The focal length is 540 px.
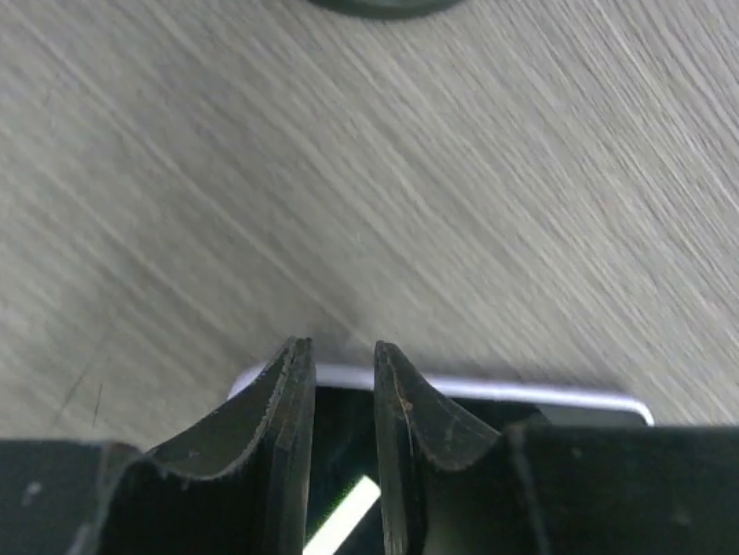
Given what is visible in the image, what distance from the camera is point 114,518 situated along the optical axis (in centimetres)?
3.0

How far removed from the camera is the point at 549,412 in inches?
7.04

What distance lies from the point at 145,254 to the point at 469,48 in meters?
0.115

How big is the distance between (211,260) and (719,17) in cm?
20.0

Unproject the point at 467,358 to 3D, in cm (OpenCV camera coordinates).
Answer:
(3.2, 2.7, 18.0)

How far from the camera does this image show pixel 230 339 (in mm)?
155

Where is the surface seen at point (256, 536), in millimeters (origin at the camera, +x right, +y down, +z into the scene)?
(-11, 26, 53)

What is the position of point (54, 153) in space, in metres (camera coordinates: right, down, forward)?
(-0.081, -0.032, 0.136)

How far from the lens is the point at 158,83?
5.62 inches

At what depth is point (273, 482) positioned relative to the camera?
6.6 centimetres

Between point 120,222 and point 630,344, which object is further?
point 630,344

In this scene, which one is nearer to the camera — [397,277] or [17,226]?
[17,226]

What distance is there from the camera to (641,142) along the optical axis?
0.194 metres

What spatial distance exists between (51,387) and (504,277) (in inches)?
5.49

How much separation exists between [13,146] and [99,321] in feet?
0.161

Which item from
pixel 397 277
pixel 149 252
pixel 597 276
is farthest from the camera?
pixel 597 276

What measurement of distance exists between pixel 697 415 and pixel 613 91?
0.130 m

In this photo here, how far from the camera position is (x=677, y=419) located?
0.212 metres

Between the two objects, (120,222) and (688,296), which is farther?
(688,296)

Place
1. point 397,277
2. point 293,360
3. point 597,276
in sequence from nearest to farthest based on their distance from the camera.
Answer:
1. point 293,360
2. point 397,277
3. point 597,276

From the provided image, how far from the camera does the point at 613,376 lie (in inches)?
7.86

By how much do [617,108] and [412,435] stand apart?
0.157 meters

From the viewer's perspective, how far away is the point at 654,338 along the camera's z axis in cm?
20.4
